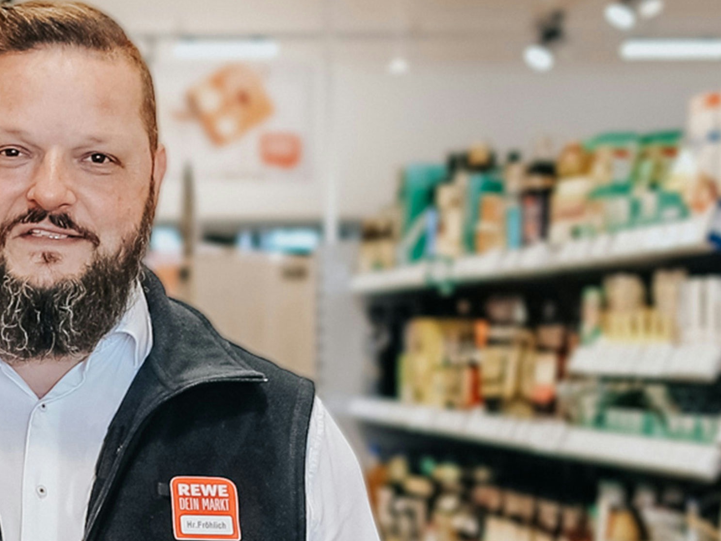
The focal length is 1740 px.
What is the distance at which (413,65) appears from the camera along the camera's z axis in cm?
1120

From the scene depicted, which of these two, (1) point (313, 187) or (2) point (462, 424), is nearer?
(2) point (462, 424)

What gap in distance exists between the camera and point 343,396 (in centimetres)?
660

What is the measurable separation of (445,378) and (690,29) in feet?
20.0

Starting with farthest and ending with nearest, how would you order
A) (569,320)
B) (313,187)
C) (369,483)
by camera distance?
(313,187)
(369,483)
(569,320)

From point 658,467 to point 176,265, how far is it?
7.50 feet

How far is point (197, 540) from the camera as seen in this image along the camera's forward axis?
1672 millimetres

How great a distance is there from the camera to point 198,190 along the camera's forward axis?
10.9 metres

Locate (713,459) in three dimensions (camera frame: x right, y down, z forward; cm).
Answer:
(78, 42, 384)

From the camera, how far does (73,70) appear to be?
1.69 m

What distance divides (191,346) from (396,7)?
32.6ft

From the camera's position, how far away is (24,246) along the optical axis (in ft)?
5.57

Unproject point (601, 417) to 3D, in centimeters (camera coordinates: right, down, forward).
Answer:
(64, 39, 460)

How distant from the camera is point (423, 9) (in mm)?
11538

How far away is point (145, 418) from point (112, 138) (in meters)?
0.27

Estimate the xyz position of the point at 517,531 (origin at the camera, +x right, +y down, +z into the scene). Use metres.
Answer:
(0.47, 0.78, 5.19)

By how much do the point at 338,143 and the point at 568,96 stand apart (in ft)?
4.89

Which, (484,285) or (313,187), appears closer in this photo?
(484,285)

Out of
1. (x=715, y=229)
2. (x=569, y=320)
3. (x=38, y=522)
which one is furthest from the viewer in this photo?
(x=569, y=320)

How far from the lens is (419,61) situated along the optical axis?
11.3 meters

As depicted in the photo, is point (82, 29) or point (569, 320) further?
point (569, 320)

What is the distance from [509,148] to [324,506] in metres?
9.30

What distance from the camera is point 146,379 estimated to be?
5.68ft
